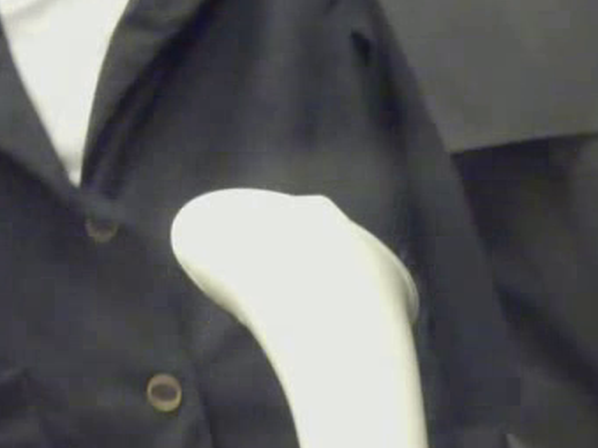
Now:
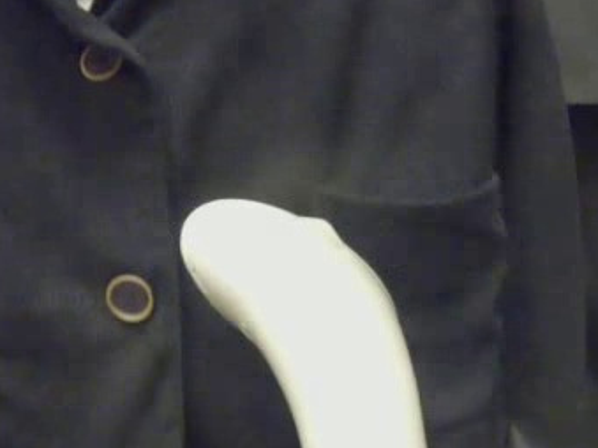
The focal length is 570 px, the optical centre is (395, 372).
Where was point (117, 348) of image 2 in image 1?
[162, 428]
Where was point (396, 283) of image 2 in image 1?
hidden
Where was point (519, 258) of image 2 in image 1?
[440, 306]
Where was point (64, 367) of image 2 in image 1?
[129, 444]
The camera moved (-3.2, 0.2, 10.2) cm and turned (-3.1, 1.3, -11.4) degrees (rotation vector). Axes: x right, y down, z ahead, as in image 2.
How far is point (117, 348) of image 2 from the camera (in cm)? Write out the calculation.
Match in image 1: (162, 428)
Lens distortion: too large to triangulate
Estimated depth ≈ 23.0 cm
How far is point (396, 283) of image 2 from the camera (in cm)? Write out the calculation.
Match in image 1: hidden, so can't triangulate
Estimated depth ≈ 26.1 cm
